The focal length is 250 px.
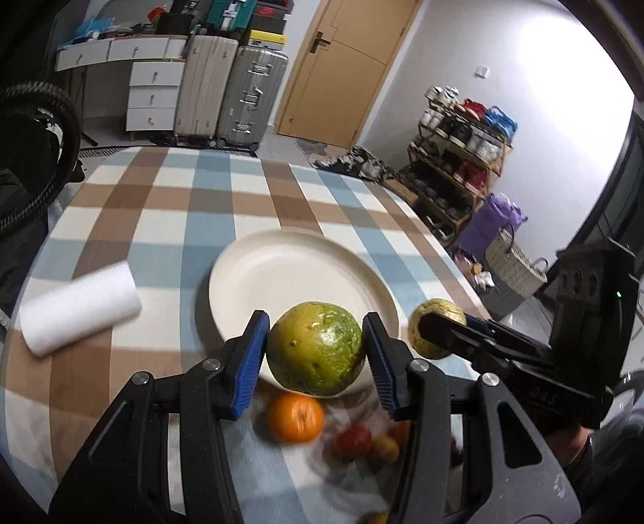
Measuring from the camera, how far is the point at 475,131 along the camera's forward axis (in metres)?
1.19

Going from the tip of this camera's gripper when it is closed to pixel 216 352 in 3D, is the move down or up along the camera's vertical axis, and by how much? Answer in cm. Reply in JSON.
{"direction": "down", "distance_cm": 5.0}

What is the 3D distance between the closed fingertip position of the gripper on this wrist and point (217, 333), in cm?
11.8

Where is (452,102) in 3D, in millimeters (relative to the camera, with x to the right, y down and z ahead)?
(924, -1012, 1262)

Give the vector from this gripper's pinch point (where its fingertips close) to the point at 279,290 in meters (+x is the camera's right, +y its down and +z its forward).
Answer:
(-0.038, 0.005, 0.127)

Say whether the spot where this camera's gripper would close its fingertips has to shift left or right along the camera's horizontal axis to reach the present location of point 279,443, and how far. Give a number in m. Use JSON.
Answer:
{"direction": "left", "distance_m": 0.028}

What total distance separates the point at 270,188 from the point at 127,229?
248 millimetres

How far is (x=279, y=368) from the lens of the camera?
99mm

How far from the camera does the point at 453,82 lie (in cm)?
144.4

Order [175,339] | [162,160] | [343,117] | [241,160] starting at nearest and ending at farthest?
[175,339], [162,160], [241,160], [343,117]

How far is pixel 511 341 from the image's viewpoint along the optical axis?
6.03 inches

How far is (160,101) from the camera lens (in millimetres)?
1103

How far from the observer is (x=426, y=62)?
1.61m

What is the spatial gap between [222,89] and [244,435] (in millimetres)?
1671

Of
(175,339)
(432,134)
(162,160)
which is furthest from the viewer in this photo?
(432,134)

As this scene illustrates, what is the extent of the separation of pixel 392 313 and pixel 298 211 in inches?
8.63

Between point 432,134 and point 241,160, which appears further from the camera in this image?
point 432,134

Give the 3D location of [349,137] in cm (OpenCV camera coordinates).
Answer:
(35.2, -122.4, 241.8)

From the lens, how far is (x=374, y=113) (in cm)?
225.9

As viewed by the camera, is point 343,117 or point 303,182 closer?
point 303,182

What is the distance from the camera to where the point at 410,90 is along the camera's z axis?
6.042ft

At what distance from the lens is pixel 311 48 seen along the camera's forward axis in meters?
1.57

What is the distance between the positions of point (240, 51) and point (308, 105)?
3.243ft

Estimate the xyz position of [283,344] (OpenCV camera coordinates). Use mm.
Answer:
(-13, 38, 98)

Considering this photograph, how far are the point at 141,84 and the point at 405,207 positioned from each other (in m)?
1.61

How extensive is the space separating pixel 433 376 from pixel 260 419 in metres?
0.15

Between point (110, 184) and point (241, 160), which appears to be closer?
point (110, 184)
